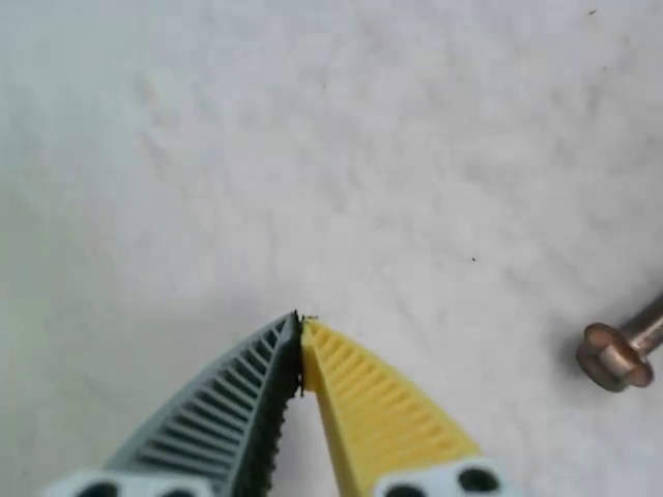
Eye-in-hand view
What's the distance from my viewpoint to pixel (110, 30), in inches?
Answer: 7.0 inches
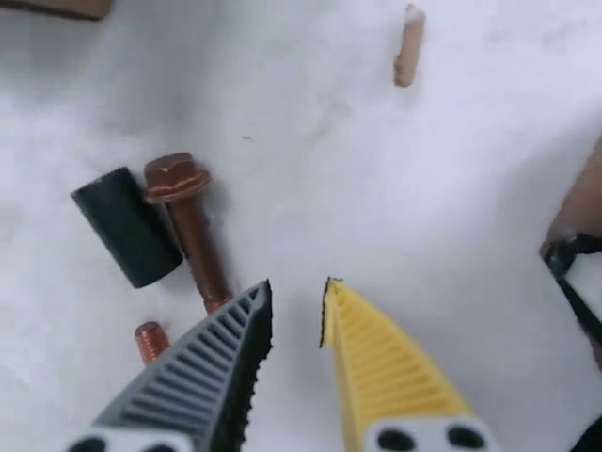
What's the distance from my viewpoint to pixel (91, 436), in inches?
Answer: 2.9 inches
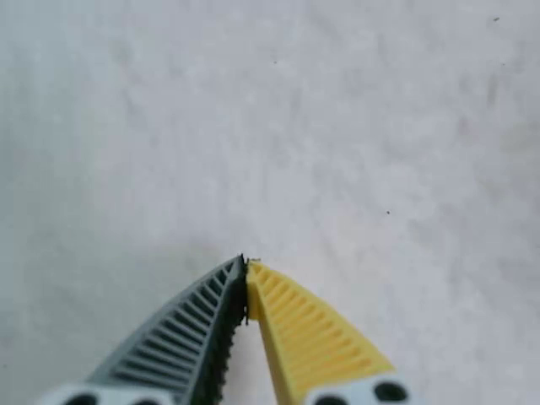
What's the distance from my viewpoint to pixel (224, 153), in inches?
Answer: 6.1 inches
